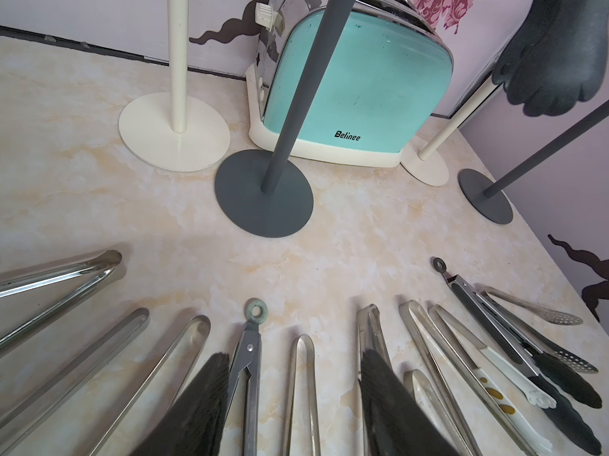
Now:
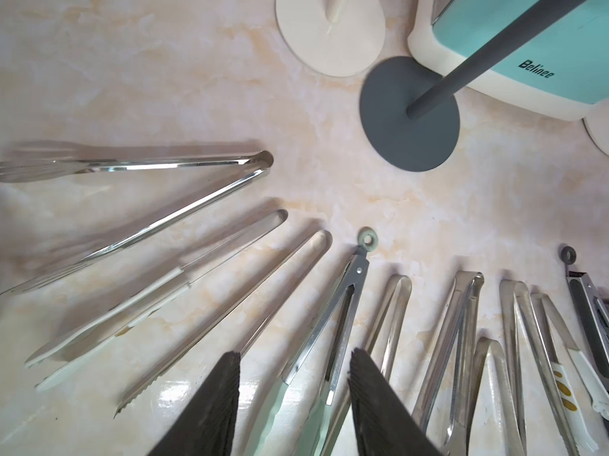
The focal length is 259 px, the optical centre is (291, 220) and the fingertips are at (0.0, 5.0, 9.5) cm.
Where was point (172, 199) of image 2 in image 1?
out of view
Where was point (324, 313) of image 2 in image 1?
[217, 421]
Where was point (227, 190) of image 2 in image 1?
[60, 307]
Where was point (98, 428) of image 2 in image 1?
out of view
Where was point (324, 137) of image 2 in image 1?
[187, 224]
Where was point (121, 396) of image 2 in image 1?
out of view
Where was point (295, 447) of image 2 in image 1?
out of view
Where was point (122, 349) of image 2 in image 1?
out of view
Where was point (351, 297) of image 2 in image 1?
[248, 385]
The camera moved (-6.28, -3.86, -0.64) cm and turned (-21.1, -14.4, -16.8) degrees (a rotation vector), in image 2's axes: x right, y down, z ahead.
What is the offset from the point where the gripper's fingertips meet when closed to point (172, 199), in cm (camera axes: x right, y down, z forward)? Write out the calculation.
Same point in image 1: out of view, so can't triangulate
Depth by eye ≈ 25.6 cm
Right of the camera ≈ -11.8 cm
Down from the camera ≈ -1.9 cm
Offset = (right, down, depth) - fingertips = (-11.8, -1.9, 25.6) - (0.0, 5.0, 9.5) = (-11.8, -6.9, 16.1) cm
If I closed now, would that point be between the fingertips? no
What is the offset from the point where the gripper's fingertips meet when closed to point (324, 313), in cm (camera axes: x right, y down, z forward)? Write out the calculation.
Same point in image 1: (217, 421)
Lens distortion: small
Without the rotation = (217, 421) rotated by (21.1, 14.4, 16.8) degrees = (259, 279)
Shift in x = 259 - 324 = -65 px
Pixels from centre = 259 - 291 = -32 px
Depth = (focal length × move right - pixels from centre × move ahead) / shift = (259 × (-6.28) - (-32) × (-0.64)) / (-65) = (-1626.52 - 20.48) / (-65) = -1647 / (-65) = 25.3 cm
Right of the camera ≈ 3.1 cm
Down from the camera ≈ 8.6 cm
Offset = (right, down, depth) - fingertips = (3.1, 8.6, 25.3) - (0.0, 5.0, 9.5) = (3.1, 3.6, 15.8) cm
If I closed now, would that point be between the fingertips? no
